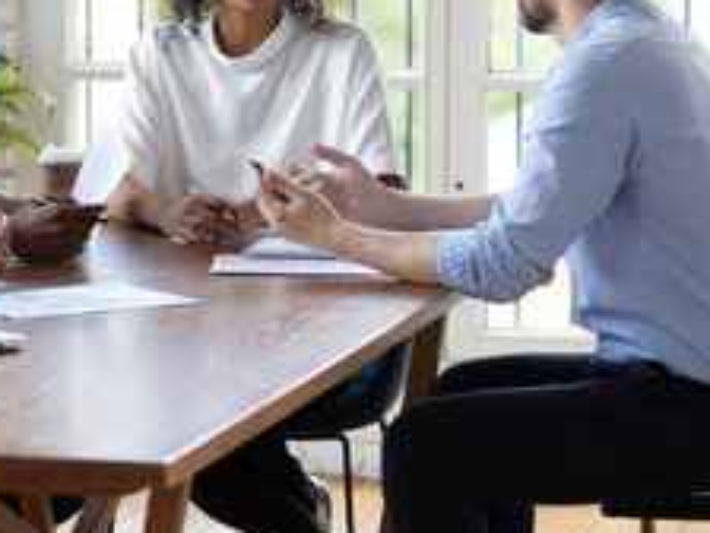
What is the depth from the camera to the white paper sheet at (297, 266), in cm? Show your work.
Edge pixels: (208, 269), (380, 273)
Actual span across the line of sight ≈ 27.0 cm
Span in the image = √((380 - 208)² + (273 - 269)²) = 172 px
Focal length ≈ 2510 px
Distance = focal length × actual span / span in the image = 2510 × 27.0 / 172 = 394.0 cm
